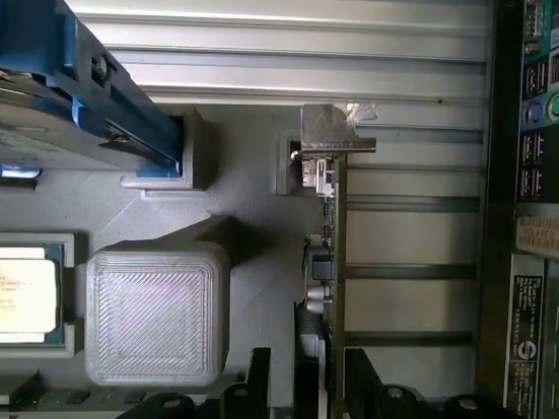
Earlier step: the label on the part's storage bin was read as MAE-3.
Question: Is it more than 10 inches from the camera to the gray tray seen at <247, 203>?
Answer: no

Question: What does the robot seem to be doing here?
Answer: It seems to be handling a computer expansion card held upright between its gripper fingers.

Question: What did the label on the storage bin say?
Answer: MAE-3

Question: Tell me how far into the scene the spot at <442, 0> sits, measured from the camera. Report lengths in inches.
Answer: 9.0 inches

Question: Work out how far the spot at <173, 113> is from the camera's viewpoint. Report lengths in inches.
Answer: 7.1 inches

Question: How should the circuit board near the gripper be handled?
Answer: Hold it gently by its edges or metal bracket and avoid pressing on the components.

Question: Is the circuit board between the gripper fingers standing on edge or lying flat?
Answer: Standing on edge

